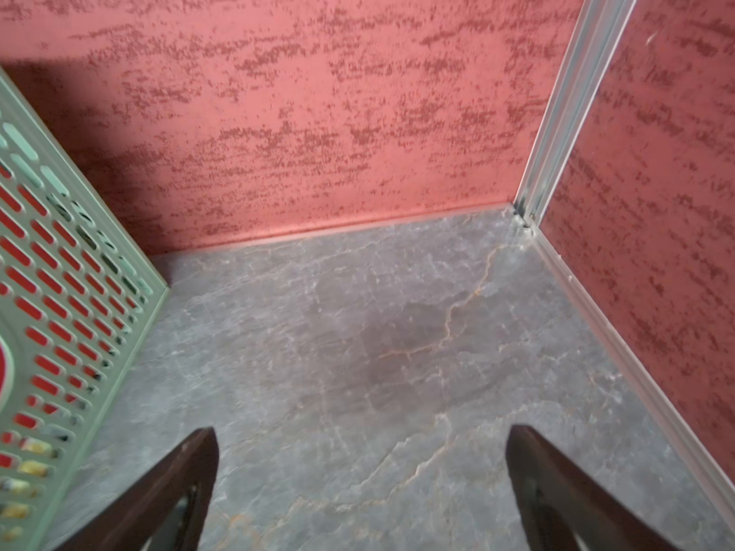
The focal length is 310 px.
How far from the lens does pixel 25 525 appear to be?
22.4 cm

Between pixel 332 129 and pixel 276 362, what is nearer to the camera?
pixel 276 362

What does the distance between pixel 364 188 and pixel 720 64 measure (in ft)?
1.117

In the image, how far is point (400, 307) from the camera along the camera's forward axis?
0.356 m

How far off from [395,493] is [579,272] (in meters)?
0.363

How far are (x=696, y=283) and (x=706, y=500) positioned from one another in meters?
0.163

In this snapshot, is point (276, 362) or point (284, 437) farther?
point (276, 362)

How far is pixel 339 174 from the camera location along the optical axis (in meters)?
0.415

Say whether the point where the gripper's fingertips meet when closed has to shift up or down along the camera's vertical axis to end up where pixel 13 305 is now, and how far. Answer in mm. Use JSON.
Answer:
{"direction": "up", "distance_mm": 28}

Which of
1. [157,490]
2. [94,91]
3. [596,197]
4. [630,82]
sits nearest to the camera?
[157,490]

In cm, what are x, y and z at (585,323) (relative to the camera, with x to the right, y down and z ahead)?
(22.9, 4.6, 33.4)

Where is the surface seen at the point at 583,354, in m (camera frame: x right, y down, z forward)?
(0.212, 0.073, 0.314)

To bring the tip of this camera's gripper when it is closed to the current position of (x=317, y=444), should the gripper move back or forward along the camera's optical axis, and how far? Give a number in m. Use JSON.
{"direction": "forward", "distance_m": 0.176}

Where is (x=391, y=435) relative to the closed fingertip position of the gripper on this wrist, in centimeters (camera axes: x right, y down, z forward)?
(2.3, 8.1, 17.8)

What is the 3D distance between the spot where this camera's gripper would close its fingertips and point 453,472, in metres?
0.202

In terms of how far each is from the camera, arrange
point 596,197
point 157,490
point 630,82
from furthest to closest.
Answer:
1. point 596,197
2. point 630,82
3. point 157,490

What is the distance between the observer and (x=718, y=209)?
0.870 ft

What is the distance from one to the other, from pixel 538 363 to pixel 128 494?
0.330 meters

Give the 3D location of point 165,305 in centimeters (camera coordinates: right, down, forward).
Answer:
(-24.8, 3.4, 37.1)

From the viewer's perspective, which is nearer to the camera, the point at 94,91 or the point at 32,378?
the point at 32,378

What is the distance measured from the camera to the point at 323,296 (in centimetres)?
37.0

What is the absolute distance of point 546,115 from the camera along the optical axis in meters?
0.399

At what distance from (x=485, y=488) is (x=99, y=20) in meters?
0.496

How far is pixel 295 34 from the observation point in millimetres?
297

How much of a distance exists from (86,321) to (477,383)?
1.199 ft

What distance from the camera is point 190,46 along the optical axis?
289 mm

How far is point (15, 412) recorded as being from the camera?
0.219 metres
